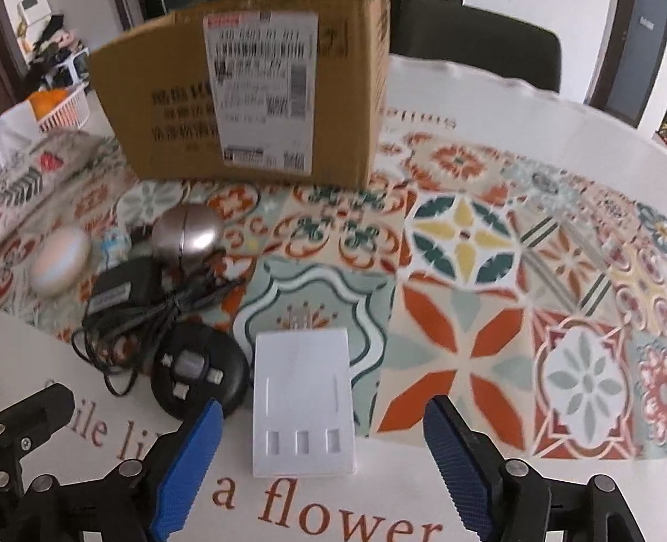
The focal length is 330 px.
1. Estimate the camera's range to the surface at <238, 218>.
About 9.9 inches.
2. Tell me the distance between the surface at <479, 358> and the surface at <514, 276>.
Somewhere around 2.8 inches.
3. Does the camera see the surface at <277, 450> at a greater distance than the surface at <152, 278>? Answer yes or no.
no
